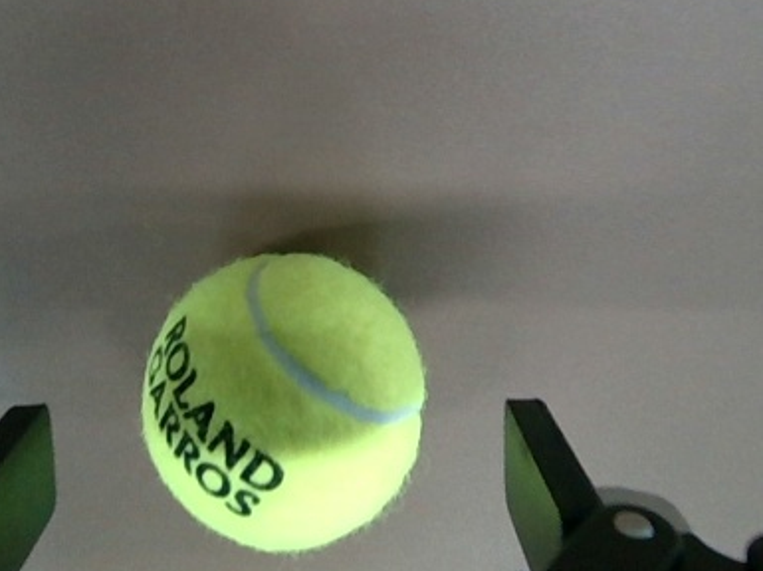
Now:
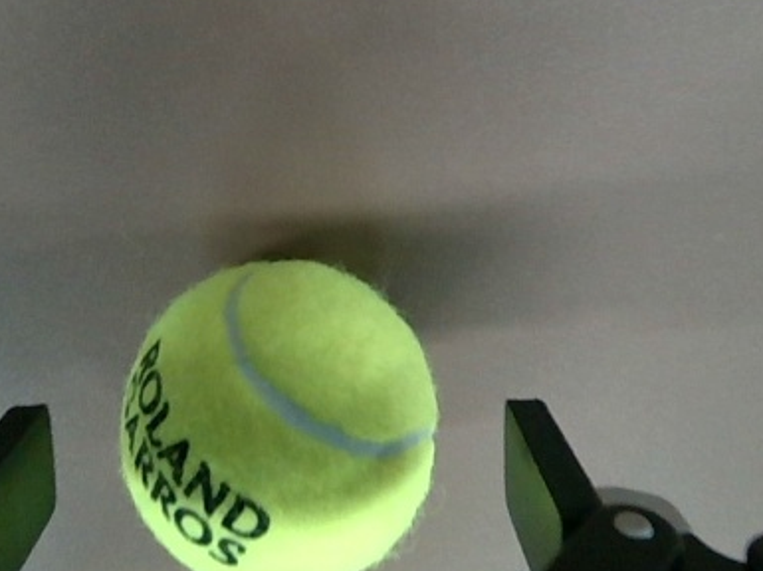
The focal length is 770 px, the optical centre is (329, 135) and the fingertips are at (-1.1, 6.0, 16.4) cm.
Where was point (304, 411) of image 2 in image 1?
[317, 379]
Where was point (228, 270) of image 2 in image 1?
[245, 259]
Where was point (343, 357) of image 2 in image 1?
[351, 336]
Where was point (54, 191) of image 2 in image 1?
[83, 182]
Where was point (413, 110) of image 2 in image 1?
[415, 123]
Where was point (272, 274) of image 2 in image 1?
[287, 263]
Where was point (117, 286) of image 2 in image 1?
[135, 271]
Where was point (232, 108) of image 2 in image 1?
[254, 113]
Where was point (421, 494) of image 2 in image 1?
[409, 462]
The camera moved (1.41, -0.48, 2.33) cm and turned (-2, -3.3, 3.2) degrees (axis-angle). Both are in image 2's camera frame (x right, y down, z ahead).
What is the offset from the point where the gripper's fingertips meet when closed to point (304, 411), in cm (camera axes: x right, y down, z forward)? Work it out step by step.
Same point in image 1: (317, 379)
Lens distortion: small
Corrected for the turn = (317, 379) rotated by (2, 3.3, -3.2) degrees = (374, 349)
Parallax in x = 374 − 304 = 70 px
Pixels from centre = 374 − 329 = 45 px
Depth = (focal length × move right − pixels from centre × move ahead) ÷ parallax = (770 × 1.41 − 45 × 2.33) ÷ 70 = (1085.7 − 104.85) ÷ 70 = 980.85 ÷ 70 = 14.0 cm
Right of the camera = (x − centre x) × depth ÷ focal length = (304 − 329) × 14.0 ÷ 770 = -0.5 cm
Down from the camera = (y − centre y) × depth ÷ focal length = (411 − 135) × 14.0 ÷ 770 = 5.0 cm
Offset = (right, down, depth) − fingertips = (-0.5, 5.0, 14.0) − (-1.1, 6.0, 16.4) = (0.6, -1.0, -2.4) cm
Would closing now pinch that exact spot? maybe
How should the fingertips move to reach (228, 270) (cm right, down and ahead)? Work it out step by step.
Same point in image 1: (245, 259)
Lens distortion: small
Corrected for the turn = (245, 259) rotated by (2, 3.3, -3.2) degrees = (296, 234)
Parallax in x = 296 − 228 = 68 px
Pixels from centre = 296 − 329 = -33 px
Depth = (focal length × move right − pixels from centre × move ahead) ÷ parallax = (770 × 1.41 − (-33) × 2.33) ÷ 68 = (1085.7 − (-76.89)) ÷ 68 = 1162.59 ÷ 68 = 17.1 cm
Right of the camera = (x − centre x) × depth ÷ focal length = (228 − 329) × 17.1 ÷ 770 = -2.2 cm
Down from the camera = (y − centre y) × depth ÷ focal length = (270 − 135) × 17.1 ÷ 770 = 3.0 cm
Offset = (right, down, depth) − fingertips = (-2.2, 3.0, 17.1) − (-1.1, 6.0, 16.4) = (-1.1, -3.0, 0.7) cm
Would closing now pinch that exact spot? no
